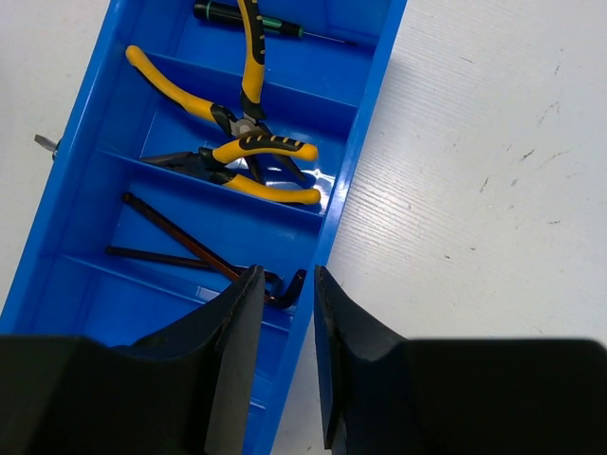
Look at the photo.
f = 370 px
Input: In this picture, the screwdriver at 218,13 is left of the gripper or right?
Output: Looks like left.
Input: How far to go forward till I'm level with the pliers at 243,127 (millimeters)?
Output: 157 mm ahead.
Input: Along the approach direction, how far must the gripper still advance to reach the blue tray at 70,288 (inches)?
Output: About 2.6 in, forward only.
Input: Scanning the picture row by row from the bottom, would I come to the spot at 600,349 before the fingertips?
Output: Yes.
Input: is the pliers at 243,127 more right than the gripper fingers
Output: No
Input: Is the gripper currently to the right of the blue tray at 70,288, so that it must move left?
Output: Yes
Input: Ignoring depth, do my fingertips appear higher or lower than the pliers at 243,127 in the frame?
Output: In the frame, the fingertips appear lower than the pliers at 243,127.
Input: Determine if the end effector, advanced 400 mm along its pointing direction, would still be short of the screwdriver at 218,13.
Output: No
